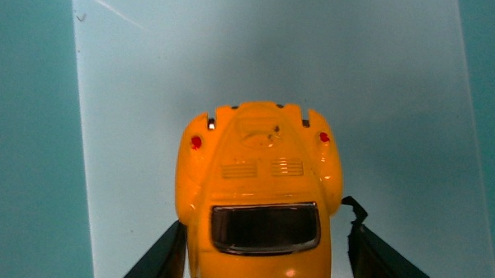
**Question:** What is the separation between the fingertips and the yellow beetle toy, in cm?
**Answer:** Approximately 2.3 cm.

